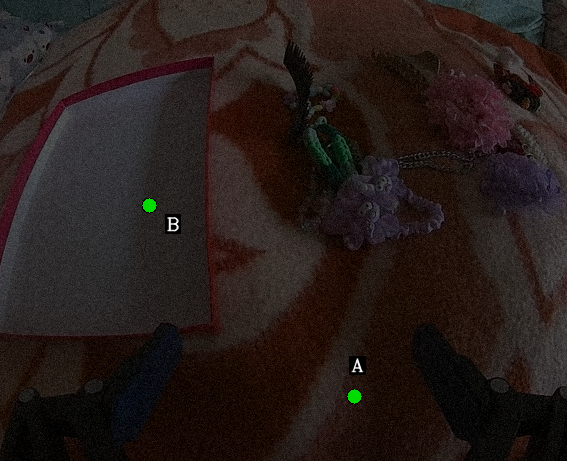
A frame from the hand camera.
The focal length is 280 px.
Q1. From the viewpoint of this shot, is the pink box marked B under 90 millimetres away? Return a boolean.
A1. False

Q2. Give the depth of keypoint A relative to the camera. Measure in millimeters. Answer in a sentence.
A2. The photo places keypoint A at a depth of 138 millimetres.

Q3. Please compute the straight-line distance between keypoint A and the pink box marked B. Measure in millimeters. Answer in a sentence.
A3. From keypoint A to the pink box marked B it is 194 millimetres.

